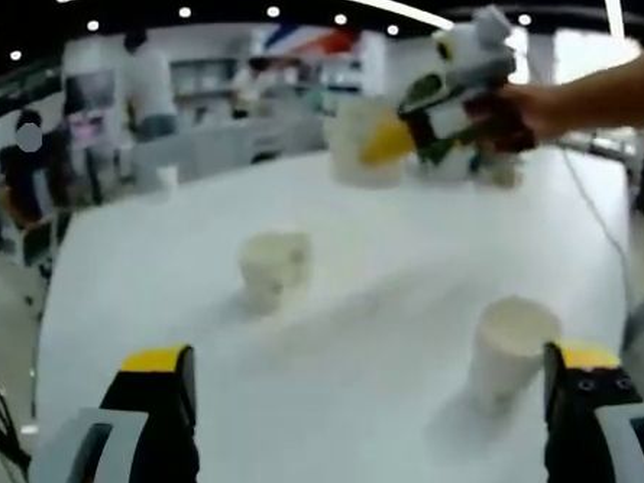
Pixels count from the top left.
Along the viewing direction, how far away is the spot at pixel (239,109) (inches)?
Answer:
Looks like 146.2 in.
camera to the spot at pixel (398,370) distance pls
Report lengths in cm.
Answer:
It's 29.2 cm away.
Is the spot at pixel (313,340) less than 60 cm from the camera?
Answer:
Yes
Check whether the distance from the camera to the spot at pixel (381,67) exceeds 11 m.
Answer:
No
